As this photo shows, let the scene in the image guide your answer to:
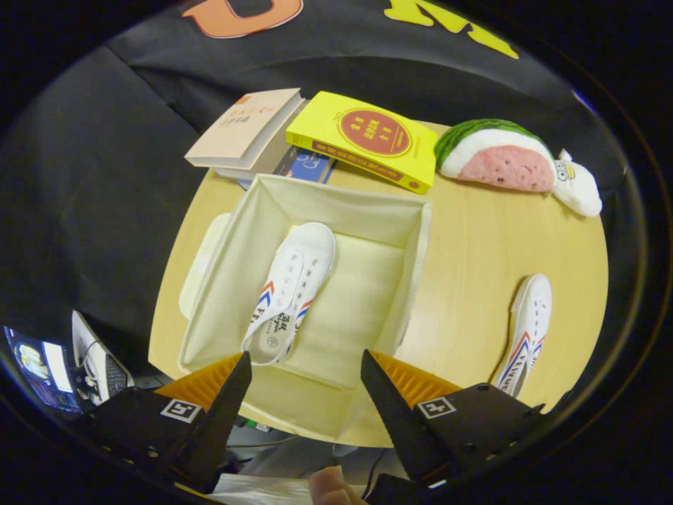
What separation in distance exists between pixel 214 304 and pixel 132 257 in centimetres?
61.5

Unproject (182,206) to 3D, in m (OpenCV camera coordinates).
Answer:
(-0.549, -0.198, 0.663)

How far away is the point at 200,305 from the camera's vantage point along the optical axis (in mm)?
199

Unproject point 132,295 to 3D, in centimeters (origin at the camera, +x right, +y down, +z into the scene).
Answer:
(-71.1, 17.2, 53.3)

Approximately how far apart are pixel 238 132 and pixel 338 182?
0.223 metres

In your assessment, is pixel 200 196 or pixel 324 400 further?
pixel 200 196

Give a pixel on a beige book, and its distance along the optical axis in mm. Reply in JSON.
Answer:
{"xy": [241, 126], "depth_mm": 344}

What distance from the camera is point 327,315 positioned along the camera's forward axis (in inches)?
12.68

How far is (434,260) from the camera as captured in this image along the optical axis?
0.333 meters

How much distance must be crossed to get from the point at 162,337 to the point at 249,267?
319 millimetres

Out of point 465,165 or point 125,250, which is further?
point 125,250

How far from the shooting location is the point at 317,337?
0.312m

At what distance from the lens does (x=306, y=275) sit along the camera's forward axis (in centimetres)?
29.1

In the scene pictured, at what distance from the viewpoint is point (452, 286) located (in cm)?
31.5

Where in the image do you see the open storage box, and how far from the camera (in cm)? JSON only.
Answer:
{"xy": [248, 238], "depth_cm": 25.6}

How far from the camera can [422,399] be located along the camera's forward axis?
0.252ft

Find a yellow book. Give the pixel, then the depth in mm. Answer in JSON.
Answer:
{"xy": [367, 137], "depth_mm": 335}

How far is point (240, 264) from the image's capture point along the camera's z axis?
25.4cm

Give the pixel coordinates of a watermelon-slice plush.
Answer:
(500, 158)

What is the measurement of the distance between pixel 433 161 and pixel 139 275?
92.7 centimetres

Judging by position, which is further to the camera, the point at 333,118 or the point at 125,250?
the point at 125,250
